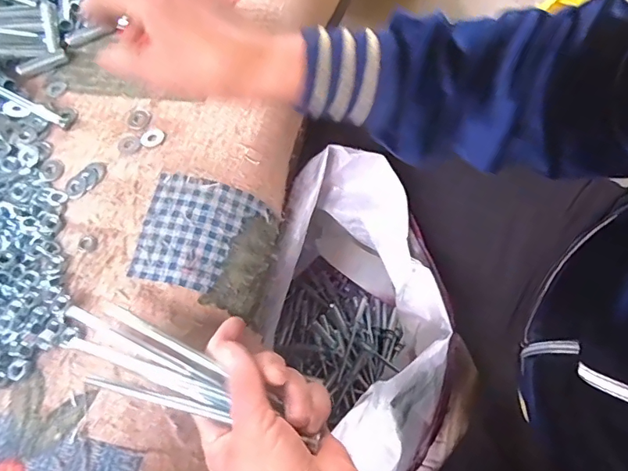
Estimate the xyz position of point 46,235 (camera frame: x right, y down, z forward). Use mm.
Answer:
(-199, 0, 349)

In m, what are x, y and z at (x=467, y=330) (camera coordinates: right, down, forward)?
(0.150, 0.092, 0.463)

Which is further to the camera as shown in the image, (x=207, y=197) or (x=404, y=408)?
(x=404, y=408)

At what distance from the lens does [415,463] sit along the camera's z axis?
42.9 centimetres

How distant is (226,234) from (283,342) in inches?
17.60

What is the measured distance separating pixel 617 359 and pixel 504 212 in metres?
0.215

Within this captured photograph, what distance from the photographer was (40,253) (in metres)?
0.343

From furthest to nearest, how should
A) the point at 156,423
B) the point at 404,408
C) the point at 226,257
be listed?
the point at 404,408 → the point at 226,257 → the point at 156,423

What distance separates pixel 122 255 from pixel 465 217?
12.09 inches

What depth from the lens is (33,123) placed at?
1.293ft

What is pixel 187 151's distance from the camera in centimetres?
37.1

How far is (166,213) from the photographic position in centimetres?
34.8

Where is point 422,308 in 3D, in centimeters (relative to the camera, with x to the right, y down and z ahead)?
(10.4, 7.0, 45.3)

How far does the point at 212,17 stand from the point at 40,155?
0.187m

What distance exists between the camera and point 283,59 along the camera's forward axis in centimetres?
31.3

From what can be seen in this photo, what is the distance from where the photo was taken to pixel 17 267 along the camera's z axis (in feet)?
1.104

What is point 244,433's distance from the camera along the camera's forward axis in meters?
0.247

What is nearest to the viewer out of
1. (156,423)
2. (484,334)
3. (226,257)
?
(156,423)

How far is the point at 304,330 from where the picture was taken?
0.758 meters

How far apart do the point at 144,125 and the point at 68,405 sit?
0.220 m

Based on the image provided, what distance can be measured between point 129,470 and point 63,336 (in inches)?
3.90

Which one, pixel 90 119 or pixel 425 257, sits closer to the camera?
pixel 90 119

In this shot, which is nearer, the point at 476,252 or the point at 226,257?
the point at 226,257
